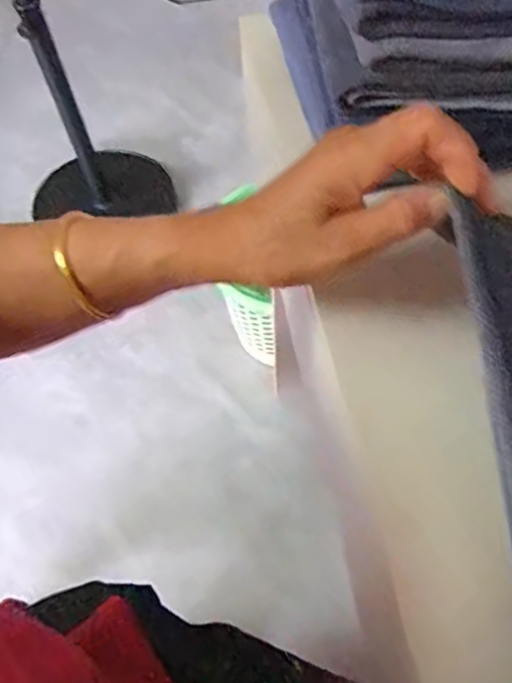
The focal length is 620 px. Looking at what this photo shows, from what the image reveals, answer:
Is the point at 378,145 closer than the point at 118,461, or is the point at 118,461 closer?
the point at 378,145

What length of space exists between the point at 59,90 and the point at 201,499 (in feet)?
2.911

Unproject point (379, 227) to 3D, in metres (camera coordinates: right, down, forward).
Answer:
(0.055, -0.051, 0.271)

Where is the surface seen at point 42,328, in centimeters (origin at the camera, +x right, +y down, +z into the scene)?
(-11.4, -0.8, 34.7)

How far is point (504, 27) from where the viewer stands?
31.1 cm

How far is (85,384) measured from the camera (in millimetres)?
1245

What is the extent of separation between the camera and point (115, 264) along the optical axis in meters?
0.323

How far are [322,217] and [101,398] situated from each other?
1.031 meters

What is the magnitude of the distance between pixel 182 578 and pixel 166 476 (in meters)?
0.175

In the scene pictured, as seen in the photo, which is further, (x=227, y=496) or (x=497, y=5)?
(x=227, y=496)

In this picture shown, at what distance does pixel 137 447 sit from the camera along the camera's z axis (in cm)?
119.1

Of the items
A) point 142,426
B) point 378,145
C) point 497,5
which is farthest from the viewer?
point 142,426

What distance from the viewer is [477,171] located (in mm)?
268

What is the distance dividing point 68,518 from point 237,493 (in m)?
0.289

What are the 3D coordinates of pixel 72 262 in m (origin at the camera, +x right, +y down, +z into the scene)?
(-0.093, -0.041, 0.327)

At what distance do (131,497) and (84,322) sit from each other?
847 millimetres

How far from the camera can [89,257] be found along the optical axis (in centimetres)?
32.6

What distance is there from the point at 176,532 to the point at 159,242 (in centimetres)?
86.6

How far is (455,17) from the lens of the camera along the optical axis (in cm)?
30.3

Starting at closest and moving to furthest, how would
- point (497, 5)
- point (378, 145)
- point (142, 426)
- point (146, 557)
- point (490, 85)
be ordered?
point (378, 145), point (497, 5), point (490, 85), point (146, 557), point (142, 426)

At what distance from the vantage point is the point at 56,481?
1.163 m

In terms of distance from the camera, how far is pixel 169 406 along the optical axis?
121.4 cm
